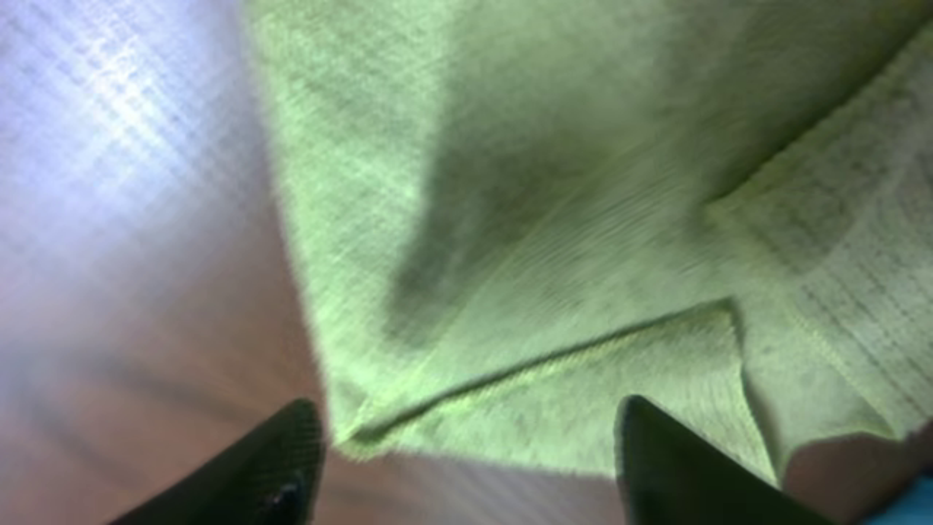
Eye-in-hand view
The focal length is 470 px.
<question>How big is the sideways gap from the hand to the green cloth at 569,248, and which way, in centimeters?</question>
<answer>Right by 2.9cm.</answer>
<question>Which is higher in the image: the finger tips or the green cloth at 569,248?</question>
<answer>The green cloth at 569,248.</answer>
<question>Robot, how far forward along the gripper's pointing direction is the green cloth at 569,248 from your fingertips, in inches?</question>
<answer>1.9in.</answer>
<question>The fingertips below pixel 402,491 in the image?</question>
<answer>No.</answer>
